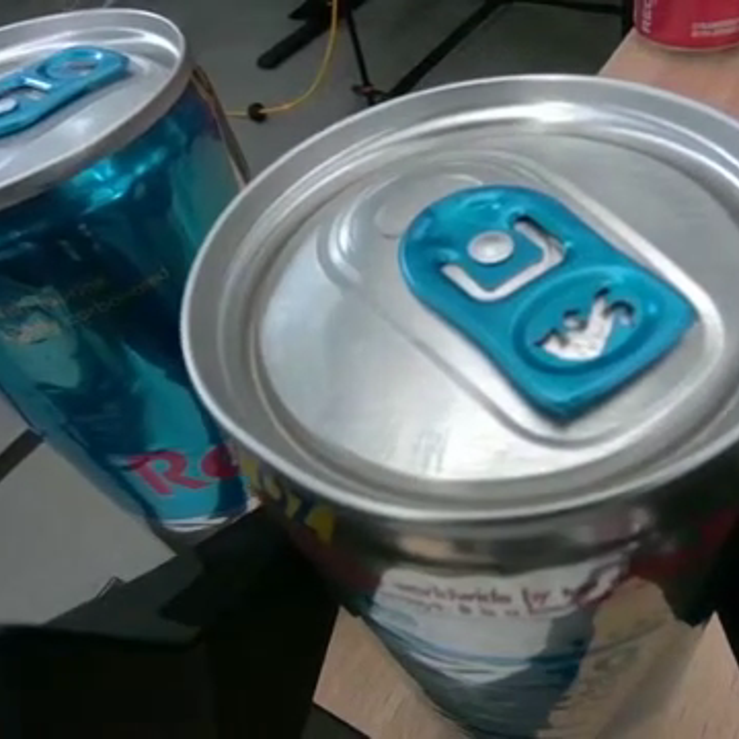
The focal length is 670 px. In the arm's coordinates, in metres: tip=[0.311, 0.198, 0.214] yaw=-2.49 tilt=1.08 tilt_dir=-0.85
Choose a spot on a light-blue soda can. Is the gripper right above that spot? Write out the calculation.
Light-blue soda can: at (508, 308)
Where the gripper would land: (514, 492)
Offset right in the picture ≈ 0.003 m
Offset up in the picture ≈ -0.010 m (measured in the arm's xy plane; from this camera angle, the point appears above the landing spot)
Picture right, in the arm's axes = (cos(yaw), sin(yaw)) = (cos(-2.49), sin(-2.49)) = (-0.795, -0.606)
Picture up, in the arm's axes = (-sin(yaw), cos(yaw)) = (0.606, -0.795)
Move = offset right · picture right + offset up · picture up = 0.003 · (-0.795, -0.606) + (-0.010) · (0.606, -0.795) = (-0.008, 0.006) m
New position = tip + move = (0.311, 0.198) + (-0.008, 0.006) = (0.303, 0.204) m
Length of the move = √((-0.008)² + 0.006²) = 0.010 m
Lined up (within 0.02 m)? 0.010 < 0.02, so yes
